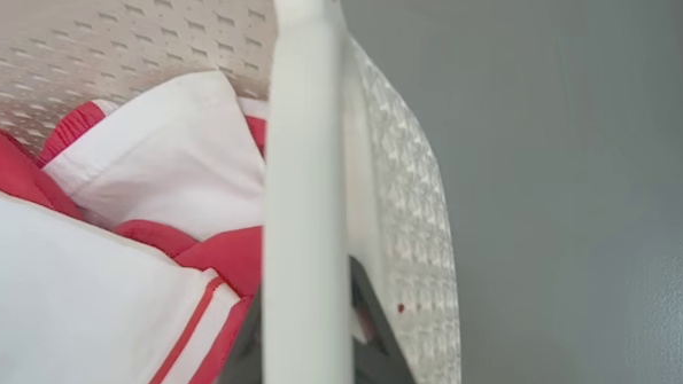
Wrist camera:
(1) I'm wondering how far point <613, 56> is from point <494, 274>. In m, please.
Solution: Around 0.09 m
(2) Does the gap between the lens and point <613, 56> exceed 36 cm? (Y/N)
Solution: N
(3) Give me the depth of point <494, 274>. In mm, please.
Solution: Around 208 mm
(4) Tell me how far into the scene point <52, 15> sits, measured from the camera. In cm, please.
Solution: Around 18 cm
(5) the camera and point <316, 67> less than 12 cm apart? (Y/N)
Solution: Y
